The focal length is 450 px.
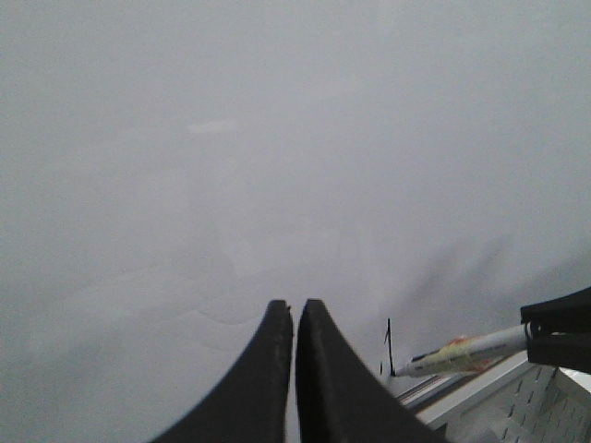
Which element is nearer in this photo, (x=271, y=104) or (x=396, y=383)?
(x=271, y=104)

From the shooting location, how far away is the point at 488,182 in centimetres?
34.4

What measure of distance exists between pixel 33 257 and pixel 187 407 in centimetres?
12.9

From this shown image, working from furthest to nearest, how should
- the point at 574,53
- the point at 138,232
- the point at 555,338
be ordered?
1. the point at 574,53
2. the point at 555,338
3. the point at 138,232

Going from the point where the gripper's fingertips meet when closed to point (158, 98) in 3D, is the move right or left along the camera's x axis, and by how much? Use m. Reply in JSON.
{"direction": "left", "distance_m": 0.057}

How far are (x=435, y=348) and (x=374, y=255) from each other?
0.146 metres

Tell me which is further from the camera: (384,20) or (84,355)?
(384,20)

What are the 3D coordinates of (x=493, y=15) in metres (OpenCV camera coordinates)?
(0.121, -0.115, 0.282)

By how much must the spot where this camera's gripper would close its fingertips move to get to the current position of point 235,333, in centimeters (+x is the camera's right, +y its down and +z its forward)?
(-3.4, 4.2, 14.7)

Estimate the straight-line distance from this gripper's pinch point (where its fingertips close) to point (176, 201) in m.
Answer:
0.117

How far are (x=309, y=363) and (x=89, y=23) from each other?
151 millimetres

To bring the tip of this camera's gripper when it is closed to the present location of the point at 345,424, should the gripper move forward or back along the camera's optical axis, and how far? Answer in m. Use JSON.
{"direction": "back", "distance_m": 0.051}

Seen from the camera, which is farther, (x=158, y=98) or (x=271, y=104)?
(x=271, y=104)

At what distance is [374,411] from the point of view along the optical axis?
6.9 centimetres

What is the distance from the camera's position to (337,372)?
0.080 meters

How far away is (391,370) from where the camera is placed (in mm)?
369

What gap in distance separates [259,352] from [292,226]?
172 mm

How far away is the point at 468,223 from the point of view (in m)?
0.351

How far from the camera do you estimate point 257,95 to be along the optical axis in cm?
21.5

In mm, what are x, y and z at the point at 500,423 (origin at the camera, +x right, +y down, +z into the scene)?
(256, 275, 574)

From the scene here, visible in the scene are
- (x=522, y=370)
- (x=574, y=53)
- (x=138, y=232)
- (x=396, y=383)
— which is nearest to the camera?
(x=138, y=232)

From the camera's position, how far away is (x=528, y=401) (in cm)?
60.0

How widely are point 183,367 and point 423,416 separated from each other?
29.1cm

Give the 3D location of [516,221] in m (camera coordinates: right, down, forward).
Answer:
(0.187, 0.016, 0.390)

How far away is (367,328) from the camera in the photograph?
33.1 centimetres

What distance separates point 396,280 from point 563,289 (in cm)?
28.2

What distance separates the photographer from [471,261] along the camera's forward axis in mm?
373
